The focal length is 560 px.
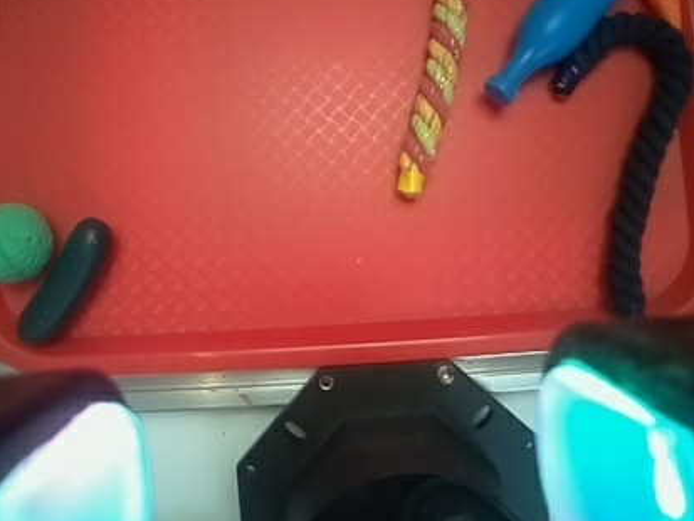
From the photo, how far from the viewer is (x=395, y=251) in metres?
0.30

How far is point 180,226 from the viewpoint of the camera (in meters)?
0.29

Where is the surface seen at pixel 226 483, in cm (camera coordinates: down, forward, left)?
(11.7, 29.7, 6.3)

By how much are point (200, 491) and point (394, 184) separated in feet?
0.63

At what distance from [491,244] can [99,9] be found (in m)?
0.25

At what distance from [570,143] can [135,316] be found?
253 millimetres

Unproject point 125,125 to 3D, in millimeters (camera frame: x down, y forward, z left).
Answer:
(-72, 291, 120)

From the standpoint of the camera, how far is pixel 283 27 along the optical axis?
294 mm

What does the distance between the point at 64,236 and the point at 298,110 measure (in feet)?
0.47

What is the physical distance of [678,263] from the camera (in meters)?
0.30

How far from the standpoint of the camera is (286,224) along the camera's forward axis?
0.30m

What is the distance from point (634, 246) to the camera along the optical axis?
28.5 cm

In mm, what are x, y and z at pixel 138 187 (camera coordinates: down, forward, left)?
(-38, 292, 111)

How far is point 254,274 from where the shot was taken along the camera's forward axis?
29.5 cm

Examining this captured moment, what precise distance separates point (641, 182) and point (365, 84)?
0.512ft

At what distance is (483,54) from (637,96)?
92 mm

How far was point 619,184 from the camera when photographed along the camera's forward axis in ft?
0.99

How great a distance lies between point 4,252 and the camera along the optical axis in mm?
271
